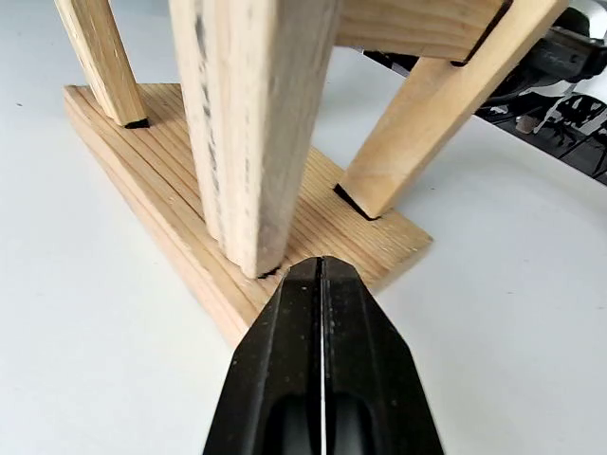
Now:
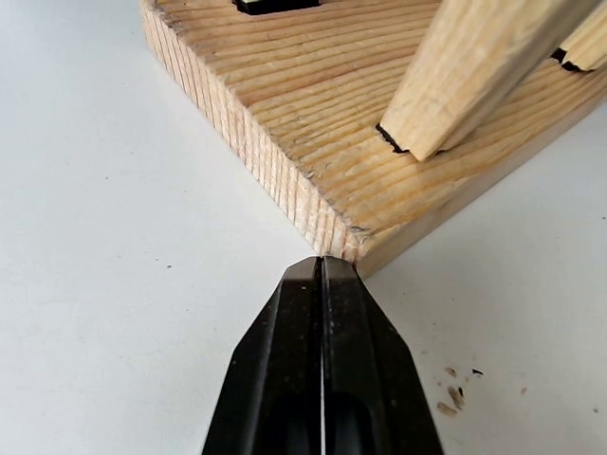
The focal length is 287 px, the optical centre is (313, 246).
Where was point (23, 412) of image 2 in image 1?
out of view
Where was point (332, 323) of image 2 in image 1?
on the gripper
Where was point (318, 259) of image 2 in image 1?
on the gripper
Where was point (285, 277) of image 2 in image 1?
on the gripper
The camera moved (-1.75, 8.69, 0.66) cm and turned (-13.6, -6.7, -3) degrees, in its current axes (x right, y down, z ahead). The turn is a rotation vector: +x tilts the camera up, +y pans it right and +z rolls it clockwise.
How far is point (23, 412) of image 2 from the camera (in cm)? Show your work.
In image 1: out of view, so can't triangulate
Depth by eye ≈ 7.8 cm
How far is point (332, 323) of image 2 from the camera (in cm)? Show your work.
In image 1: it moves with the camera, so can't triangulate
Depth by eye ≈ 6.4 cm
